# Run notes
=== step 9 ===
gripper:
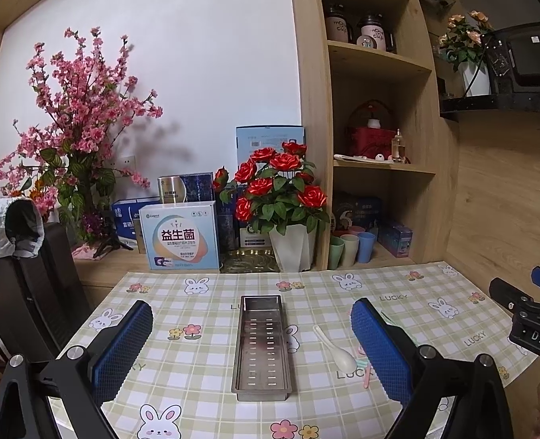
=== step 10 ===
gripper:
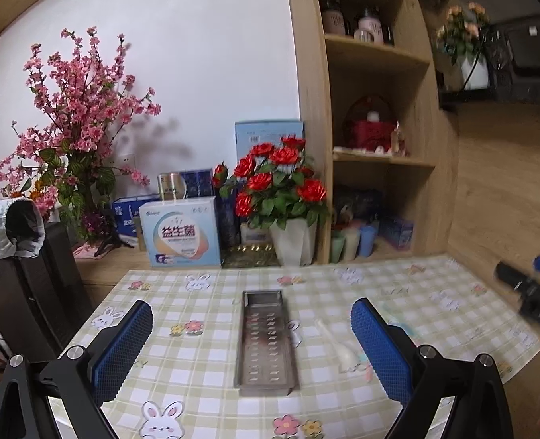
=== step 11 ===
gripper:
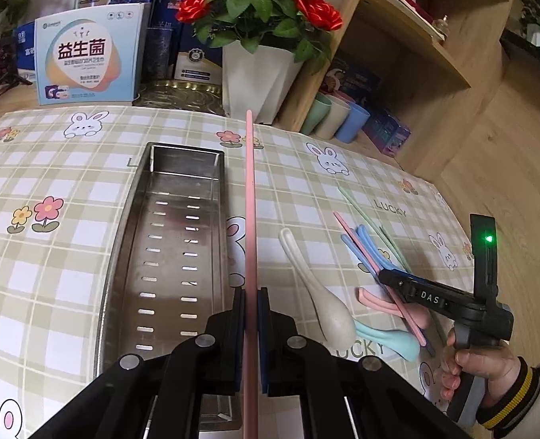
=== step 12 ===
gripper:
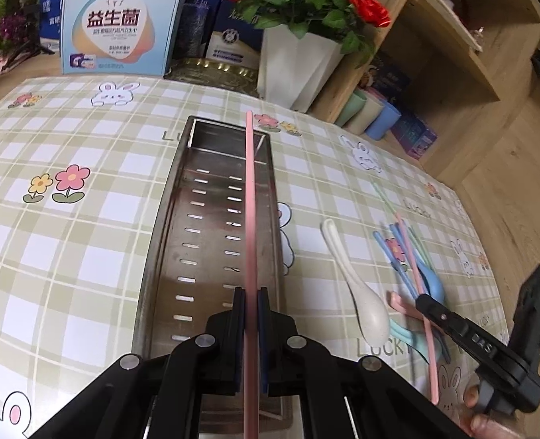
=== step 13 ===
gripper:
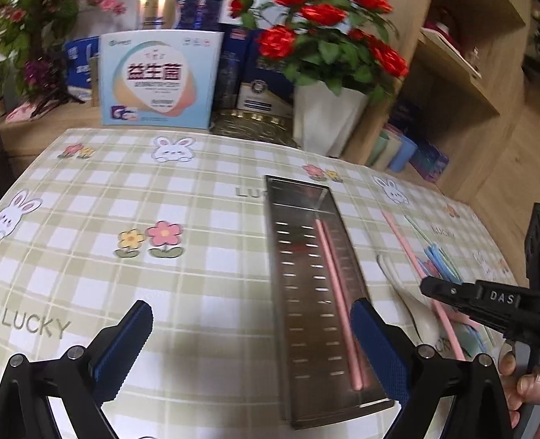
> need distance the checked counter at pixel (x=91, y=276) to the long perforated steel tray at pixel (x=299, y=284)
220 millimeters.
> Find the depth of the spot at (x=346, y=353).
209 millimeters.
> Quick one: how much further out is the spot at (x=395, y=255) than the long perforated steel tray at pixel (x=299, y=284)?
82 millimeters.
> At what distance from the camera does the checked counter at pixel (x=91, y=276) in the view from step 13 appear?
193 millimeters.
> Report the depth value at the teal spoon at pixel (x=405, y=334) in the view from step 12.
226 millimeters.
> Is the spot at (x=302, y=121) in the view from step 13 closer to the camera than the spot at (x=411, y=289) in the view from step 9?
Yes.
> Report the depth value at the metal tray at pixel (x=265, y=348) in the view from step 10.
447 millimeters.
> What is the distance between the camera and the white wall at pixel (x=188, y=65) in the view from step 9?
893 millimeters.
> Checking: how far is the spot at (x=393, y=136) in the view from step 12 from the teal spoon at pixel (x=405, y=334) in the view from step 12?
679 millimeters.
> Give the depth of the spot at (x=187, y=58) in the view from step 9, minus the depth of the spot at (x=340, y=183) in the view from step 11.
462 millimeters.
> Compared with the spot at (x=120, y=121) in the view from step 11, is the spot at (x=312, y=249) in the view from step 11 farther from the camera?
No.
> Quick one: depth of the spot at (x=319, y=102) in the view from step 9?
705 millimeters.
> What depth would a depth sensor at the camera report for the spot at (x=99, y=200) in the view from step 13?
266 millimeters.
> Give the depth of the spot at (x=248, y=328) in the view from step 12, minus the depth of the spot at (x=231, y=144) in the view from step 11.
-278 millimeters.
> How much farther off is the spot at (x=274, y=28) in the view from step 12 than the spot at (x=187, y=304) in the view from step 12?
160 millimeters.
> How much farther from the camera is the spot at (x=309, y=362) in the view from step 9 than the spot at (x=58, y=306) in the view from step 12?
293 millimeters.
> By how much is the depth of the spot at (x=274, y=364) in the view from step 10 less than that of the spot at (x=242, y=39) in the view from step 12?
123 millimeters.
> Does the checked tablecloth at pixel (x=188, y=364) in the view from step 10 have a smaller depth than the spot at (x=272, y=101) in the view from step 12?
Yes.
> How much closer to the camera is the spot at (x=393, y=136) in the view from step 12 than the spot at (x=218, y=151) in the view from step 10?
310 millimeters.
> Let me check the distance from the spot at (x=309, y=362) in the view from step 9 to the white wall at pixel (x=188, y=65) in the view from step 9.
1160 millimeters.
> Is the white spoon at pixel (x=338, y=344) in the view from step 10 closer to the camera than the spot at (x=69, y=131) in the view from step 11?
No.
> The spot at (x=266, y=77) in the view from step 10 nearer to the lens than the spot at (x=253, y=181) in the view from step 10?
No.
